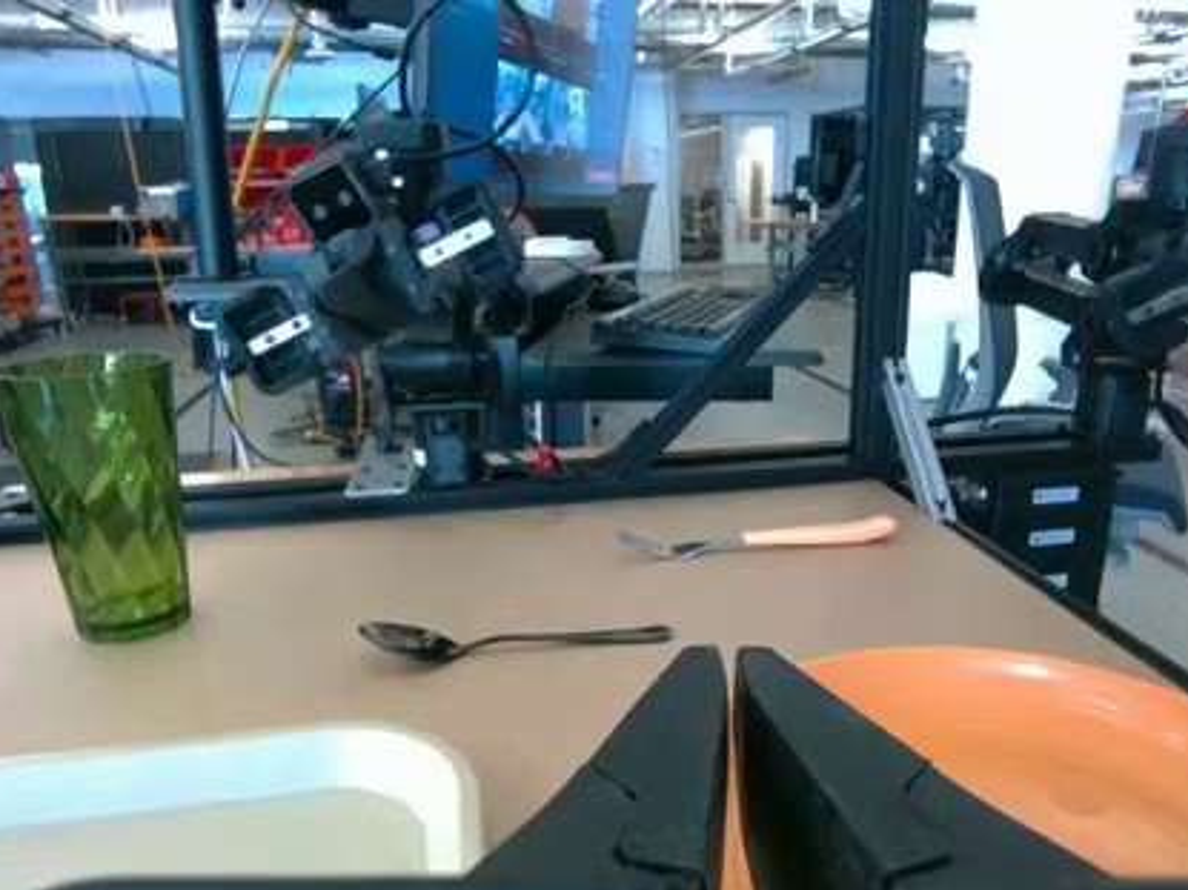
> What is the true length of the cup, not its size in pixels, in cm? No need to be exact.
about 16 cm
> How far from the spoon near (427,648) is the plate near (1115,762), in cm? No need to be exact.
about 34 cm
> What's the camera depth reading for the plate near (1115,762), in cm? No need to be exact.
about 40 cm
